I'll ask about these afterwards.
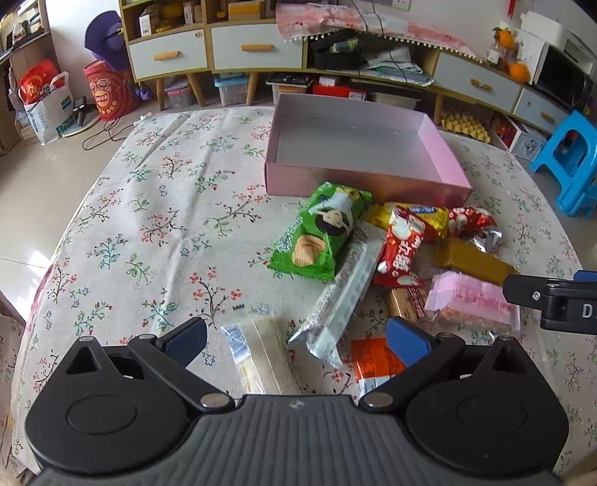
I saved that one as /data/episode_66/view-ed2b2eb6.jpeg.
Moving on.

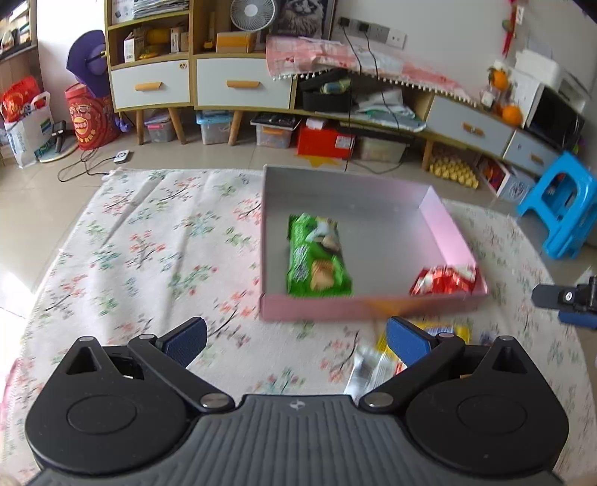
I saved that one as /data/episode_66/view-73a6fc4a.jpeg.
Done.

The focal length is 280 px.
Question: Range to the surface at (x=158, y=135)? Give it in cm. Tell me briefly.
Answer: About 105.5 cm from the camera.

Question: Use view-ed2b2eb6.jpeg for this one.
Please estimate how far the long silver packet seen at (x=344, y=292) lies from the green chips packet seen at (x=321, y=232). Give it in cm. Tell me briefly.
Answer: Somewhere around 5.5 cm.

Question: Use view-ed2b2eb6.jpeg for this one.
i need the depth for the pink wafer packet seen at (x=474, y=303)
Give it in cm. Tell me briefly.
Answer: 20.3 cm or so.

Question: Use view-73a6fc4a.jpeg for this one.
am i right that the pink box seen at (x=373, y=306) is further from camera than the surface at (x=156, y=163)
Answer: nope

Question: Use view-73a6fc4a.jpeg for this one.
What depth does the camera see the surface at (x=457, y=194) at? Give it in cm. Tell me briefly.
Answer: Close to 109.0 cm.

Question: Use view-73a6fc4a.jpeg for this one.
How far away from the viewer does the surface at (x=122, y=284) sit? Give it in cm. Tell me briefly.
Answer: 25.8 cm.

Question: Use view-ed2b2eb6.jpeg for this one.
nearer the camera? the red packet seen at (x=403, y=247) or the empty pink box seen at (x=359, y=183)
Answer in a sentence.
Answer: I'd say the red packet.

